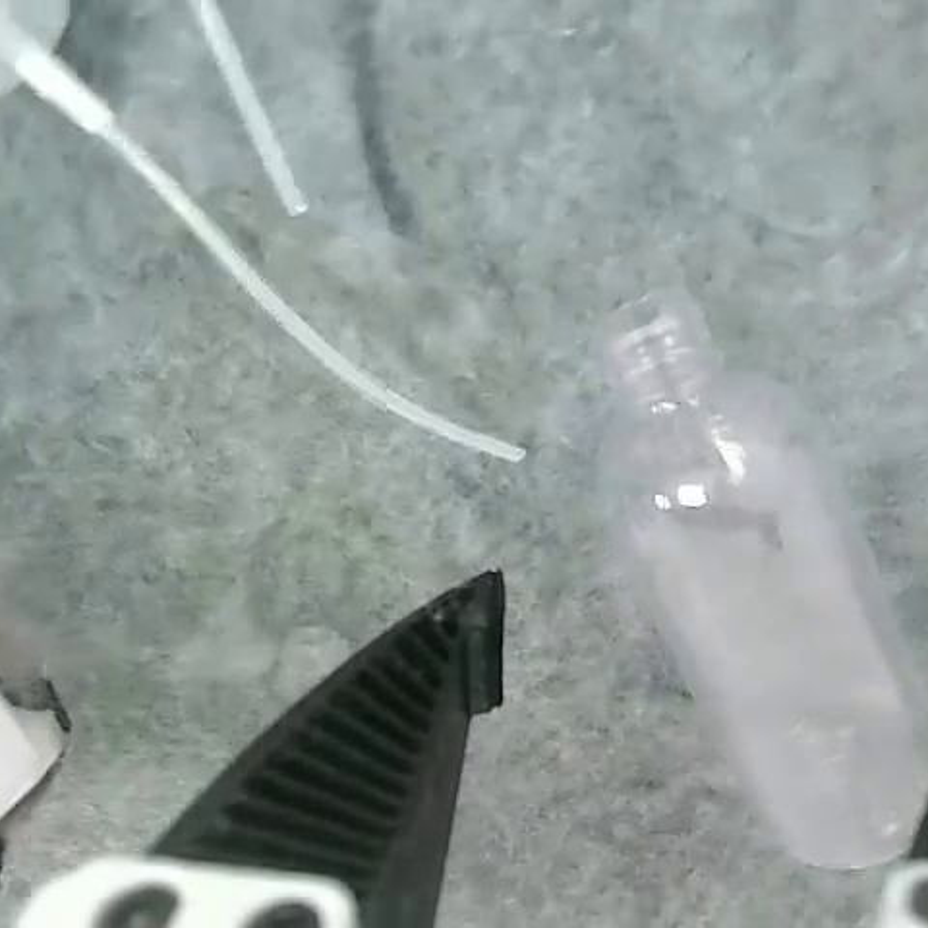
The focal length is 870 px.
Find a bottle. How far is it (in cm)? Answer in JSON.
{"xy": [747, 546], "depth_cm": 18.4}
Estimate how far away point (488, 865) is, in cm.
21.9
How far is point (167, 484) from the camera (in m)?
0.18
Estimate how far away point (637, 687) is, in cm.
19.7
